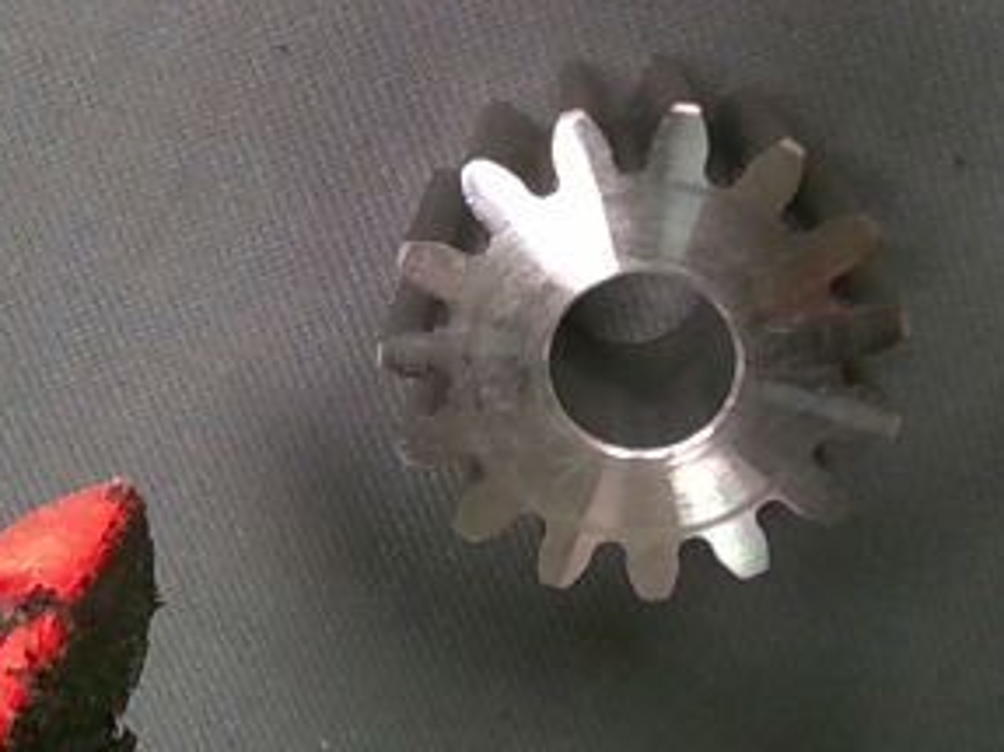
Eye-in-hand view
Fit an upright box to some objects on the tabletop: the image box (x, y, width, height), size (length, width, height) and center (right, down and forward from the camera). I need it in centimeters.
1. silver metal gear: [381, 98, 525, 504]; [4.0, 3.9, 2.0]; [1.2, -0.5, 11.8] cm

